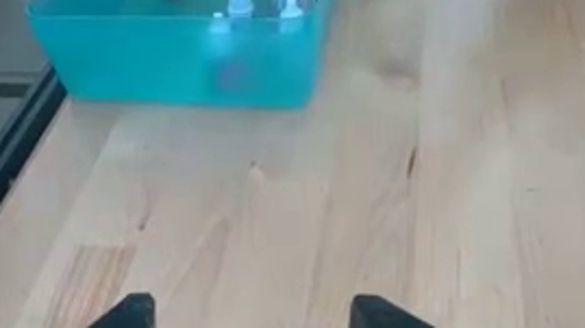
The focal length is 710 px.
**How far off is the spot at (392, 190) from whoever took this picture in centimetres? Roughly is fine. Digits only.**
39

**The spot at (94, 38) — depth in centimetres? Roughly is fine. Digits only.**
43

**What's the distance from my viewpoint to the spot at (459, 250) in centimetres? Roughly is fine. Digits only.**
35

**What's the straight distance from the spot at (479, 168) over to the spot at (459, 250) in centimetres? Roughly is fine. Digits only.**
6

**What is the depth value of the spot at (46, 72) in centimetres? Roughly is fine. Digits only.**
49

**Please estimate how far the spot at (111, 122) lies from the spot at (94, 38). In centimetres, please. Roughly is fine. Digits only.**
6

